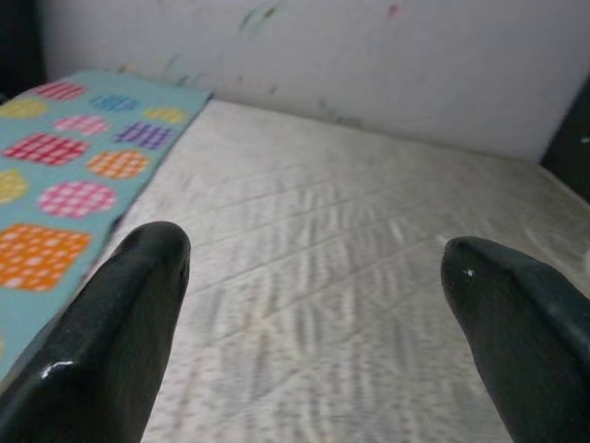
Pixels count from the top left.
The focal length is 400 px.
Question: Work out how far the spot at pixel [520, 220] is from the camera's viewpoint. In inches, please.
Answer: ~41.1 inches

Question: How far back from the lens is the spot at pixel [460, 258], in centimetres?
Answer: ~9.6 centimetres

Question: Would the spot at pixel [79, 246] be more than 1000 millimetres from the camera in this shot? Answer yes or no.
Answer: No

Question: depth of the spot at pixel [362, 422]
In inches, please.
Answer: ~18.7 inches

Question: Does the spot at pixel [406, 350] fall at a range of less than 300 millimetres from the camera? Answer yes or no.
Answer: No

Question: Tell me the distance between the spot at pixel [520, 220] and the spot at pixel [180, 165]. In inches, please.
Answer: ~34.6 inches

